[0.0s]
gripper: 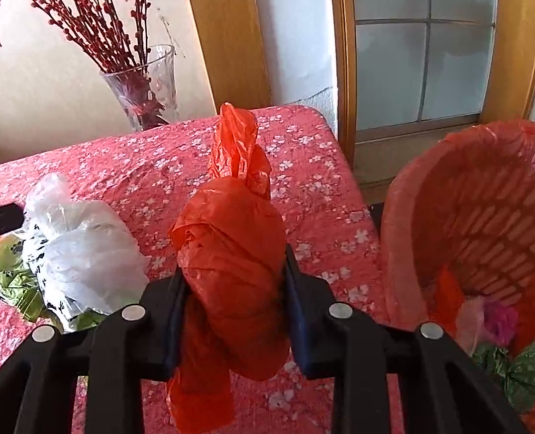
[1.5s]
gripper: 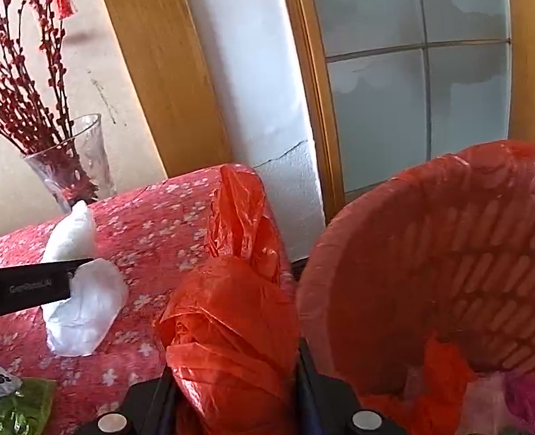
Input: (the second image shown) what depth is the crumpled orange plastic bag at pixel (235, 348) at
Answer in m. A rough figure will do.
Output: 0.09
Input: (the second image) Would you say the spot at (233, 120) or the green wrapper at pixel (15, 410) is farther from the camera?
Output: spot at (233, 120)
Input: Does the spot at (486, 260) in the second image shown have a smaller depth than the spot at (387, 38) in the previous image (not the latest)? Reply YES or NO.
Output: YES
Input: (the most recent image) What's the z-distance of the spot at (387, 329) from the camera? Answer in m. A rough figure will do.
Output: 0.26
